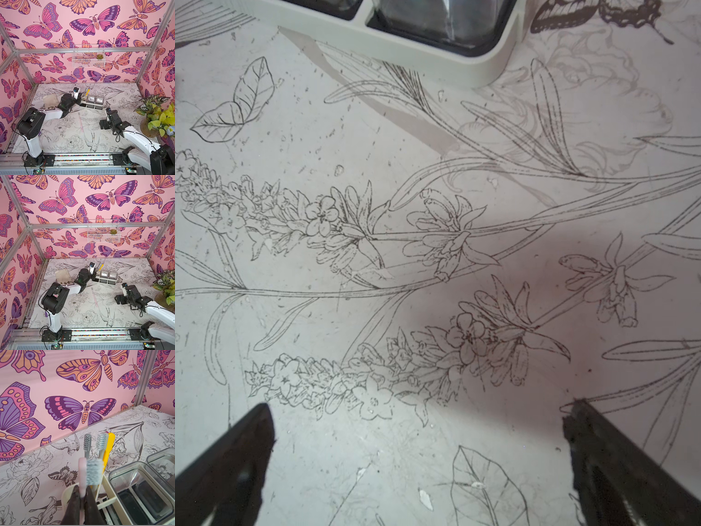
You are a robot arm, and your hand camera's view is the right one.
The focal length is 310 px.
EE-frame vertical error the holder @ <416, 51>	Up by 10.0 cm.
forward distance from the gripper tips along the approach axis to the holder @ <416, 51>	12.4 cm.
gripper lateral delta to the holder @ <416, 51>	Left by 0.3 cm.
